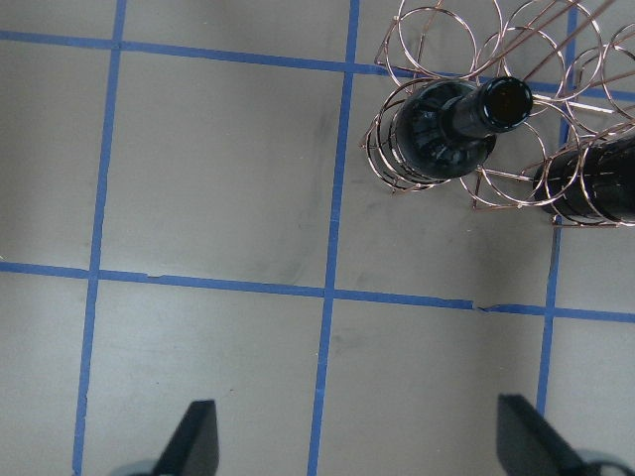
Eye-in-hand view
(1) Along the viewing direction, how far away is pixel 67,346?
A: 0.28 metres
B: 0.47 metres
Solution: B
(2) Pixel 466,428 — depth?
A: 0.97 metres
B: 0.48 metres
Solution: B
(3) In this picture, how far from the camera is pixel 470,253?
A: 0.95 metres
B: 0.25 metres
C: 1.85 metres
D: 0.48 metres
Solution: D
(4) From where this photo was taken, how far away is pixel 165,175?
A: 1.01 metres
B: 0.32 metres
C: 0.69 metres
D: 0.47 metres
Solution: D
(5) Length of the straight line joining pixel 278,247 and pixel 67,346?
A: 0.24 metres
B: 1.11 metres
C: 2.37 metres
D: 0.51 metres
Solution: A
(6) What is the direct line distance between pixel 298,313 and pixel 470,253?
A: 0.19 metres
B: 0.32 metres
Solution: A
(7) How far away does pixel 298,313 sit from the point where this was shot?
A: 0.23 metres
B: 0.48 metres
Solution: B
